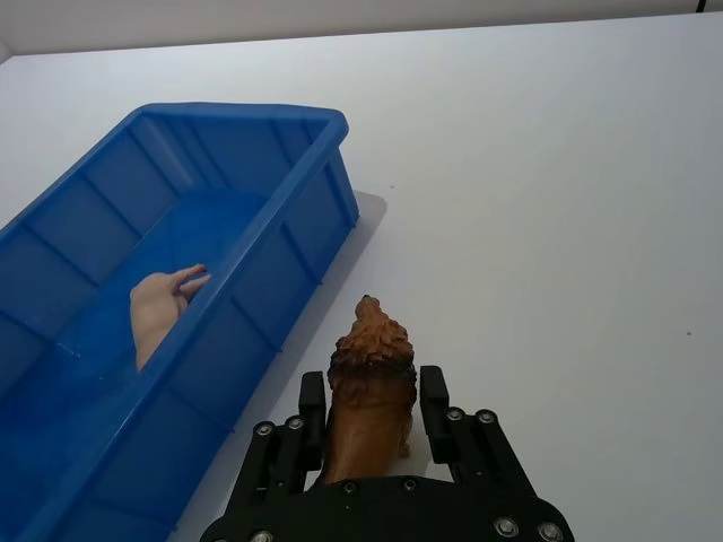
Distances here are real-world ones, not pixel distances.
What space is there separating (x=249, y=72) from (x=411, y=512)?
472 mm

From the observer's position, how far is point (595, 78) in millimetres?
319

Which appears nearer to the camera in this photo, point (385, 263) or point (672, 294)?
point (672, 294)

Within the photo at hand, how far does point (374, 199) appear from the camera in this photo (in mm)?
302

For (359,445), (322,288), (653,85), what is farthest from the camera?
(653,85)

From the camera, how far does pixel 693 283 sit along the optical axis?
0.207m

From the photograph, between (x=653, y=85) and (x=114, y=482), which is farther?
(x=653, y=85)

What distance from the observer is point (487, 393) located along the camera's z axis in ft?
0.661

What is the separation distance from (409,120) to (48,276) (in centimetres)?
27.4

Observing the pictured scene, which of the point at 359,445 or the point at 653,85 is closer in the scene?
the point at 359,445

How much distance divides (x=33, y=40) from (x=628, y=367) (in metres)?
0.900

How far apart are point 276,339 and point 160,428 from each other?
75 millimetres

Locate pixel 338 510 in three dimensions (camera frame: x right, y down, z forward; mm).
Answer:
(-5, 56, 103)

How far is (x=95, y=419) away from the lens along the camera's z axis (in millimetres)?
247

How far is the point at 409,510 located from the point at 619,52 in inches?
14.36

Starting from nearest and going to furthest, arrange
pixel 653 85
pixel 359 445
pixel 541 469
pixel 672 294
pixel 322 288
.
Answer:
pixel 359 445
pixel 541 469
pixel 672 294
pixel 322 288
pixel 653 85

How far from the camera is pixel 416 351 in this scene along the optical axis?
224 mm

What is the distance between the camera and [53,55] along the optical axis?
68.3cm

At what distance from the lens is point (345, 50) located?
443 millimetres

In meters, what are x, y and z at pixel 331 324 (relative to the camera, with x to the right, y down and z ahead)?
(-0.015, 0.029, 0.247)

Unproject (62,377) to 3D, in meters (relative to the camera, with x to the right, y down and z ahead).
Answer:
(-0.182, 0.065, 0.271)

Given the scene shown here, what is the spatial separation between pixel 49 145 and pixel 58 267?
301 mm

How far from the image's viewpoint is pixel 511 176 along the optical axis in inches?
11.07
